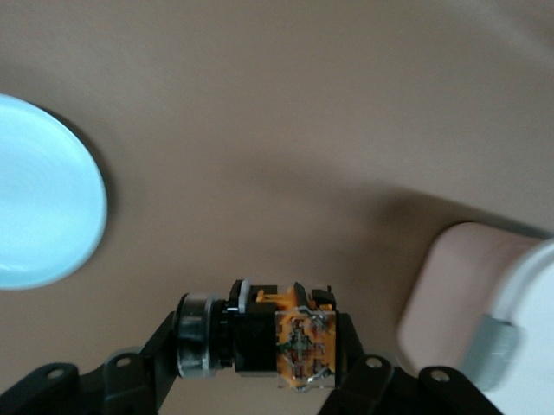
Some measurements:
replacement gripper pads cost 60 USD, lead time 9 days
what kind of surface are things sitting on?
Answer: Plain beige-brown surface
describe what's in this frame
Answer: A wrist-style view of a plain surface with a round object at the left, a rounded container-like object at the right, and black gripper parts around a small mechanical piece at the bottom.
Estimate the distance that separates the spot at <112, 259> and the point at pixel <286, 333>. (Unit: metres)
Answer: 0.293m
The spot at <229, 262> — depth (metres)?
Answer: 0.383m
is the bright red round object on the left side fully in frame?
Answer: The round object on the left is light blue, not red, and it's cut off by the frame edge.
please estimate depth for the point at pixel <286, 333>
(Unit: metres)
Answer: 0.131m
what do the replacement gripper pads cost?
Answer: 60 USD
